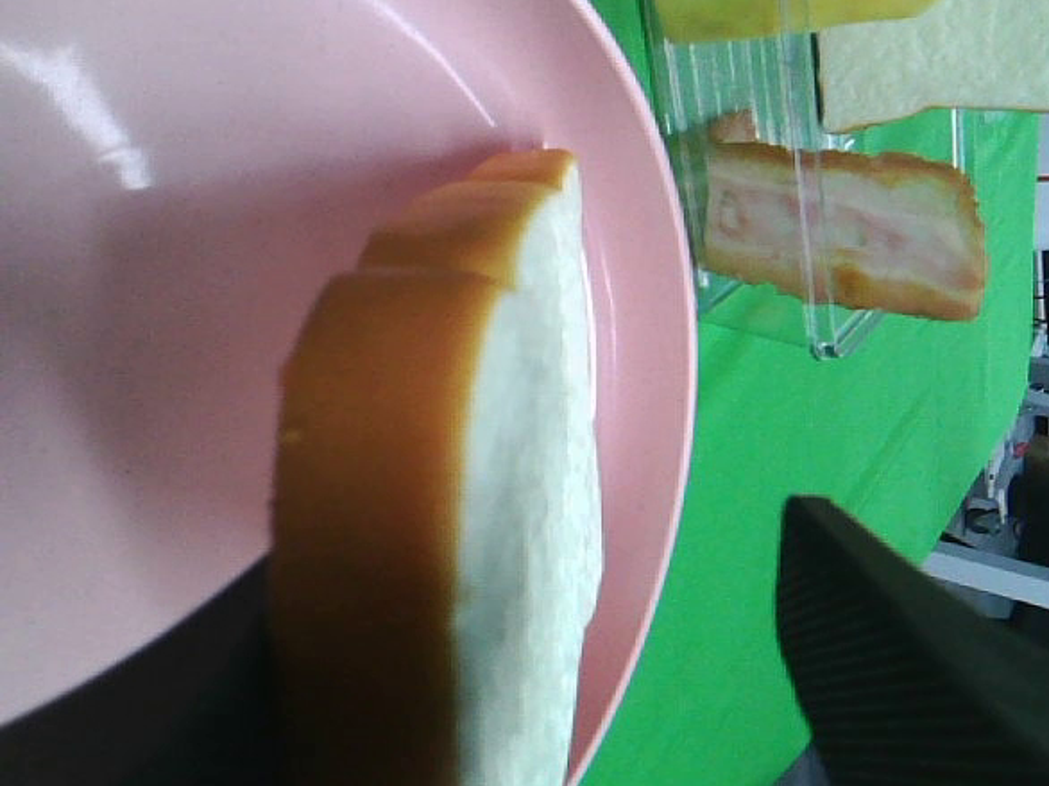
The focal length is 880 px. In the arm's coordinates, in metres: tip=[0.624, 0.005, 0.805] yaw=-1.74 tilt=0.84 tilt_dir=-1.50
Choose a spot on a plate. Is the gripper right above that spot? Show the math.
Plate: pixel (221, 110)
Spot straight below the gripper: (279, 445)
Gap right in the image ≈ -0.007 m
Gap up in the image ≈ 0.062 m
Image right, in the arm's axes = (cos(yaw), sin(yaw)) = (cos(-1.74), sin(-1.74)) = (-0.168, -0.986)
Image up, in the arm's axes = (-sin(yaw), cos(yaw)) = (0.986, -0.168)
Move = gap right * image right + gap up * image up = -0.007 * (-0.168, -0.986) + 0.062 * (0.986, -0.168) = (0.062, -0.004) m
Target = tip + move = (0.624, 0.005) + (0.062, -0.004) = (0.686, 0.001) m
Distance to move = sqrt(0.062^2 + (-0.004)^2) = 0.062 m
Lined up (within 0.02 m)? 0.062 >= 0.02, so no
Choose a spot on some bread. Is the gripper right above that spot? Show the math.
Bread: pixel (1035, 29)
Spot straight below the gripper: (279, 445)
Gap right in the image ≈ 0.235 m
Gap up in the image ≈ 0.099 m
Image right, in the arm's axes = (cos(yaw), sin(yaw)) = (cos(-1.74), sin(-1.74)) = (-0.168, -0.986)
Image up, in the arm's axes = (-sin(yaw), cos(yaw)) = (0.986, -0.168)
Move = gap right * image right + gap up * image up = 0.235 * (-0.168, -0.986) + 0.099 * (0.986, -0.168) = (0.058, -0.248) m
Target = tip + move = (0.624, 0.005) + (0.058, -0.248) = (0.682, -0.243) m
Distance to move = sqrt(0.058^2 + (-0.248)^2) = 0.255 m
Lined up (within 0.02 m)? 0.255 >= 0.02, so no
